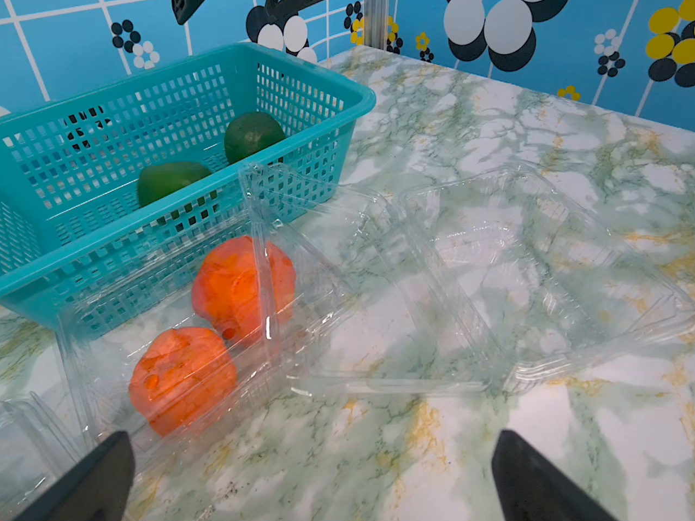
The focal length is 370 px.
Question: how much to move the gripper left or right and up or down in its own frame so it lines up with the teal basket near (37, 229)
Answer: 29.4cm to the left, 8.2cm down

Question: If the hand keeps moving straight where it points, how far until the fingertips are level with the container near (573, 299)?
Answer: Around 18.2cm

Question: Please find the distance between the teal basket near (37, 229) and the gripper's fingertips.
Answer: Around 43.1cm

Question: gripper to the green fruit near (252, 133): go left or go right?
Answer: Left

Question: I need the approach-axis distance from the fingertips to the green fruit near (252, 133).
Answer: Around 32.6cm

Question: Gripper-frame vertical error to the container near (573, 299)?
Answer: 8.5cm down

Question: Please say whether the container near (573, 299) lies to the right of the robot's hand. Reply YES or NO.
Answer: YES

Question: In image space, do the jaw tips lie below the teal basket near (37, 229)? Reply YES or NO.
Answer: YES

